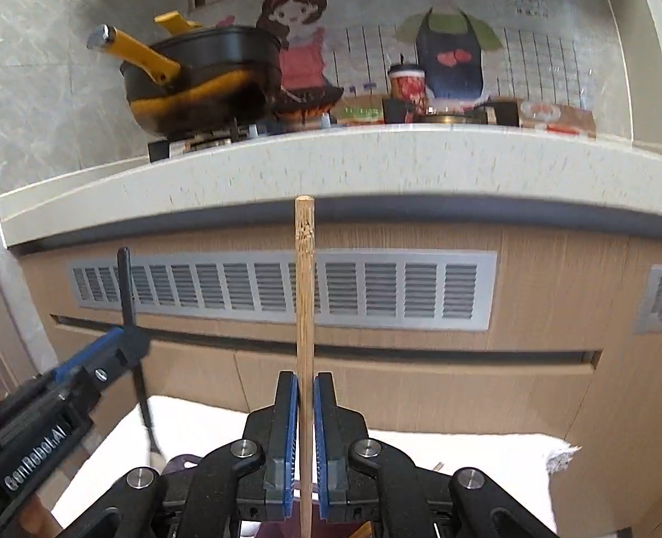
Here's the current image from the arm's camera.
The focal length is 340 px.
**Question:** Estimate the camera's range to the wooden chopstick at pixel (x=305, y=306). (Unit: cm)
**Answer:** 11.2

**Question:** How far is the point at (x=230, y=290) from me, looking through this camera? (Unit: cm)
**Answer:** 36.0

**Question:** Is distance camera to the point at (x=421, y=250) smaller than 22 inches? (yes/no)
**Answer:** Yes.

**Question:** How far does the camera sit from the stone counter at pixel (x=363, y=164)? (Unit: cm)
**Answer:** 25.8

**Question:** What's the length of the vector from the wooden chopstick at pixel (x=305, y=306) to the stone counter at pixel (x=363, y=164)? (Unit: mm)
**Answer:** 178

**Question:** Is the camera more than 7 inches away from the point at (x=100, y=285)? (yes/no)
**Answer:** Yes.

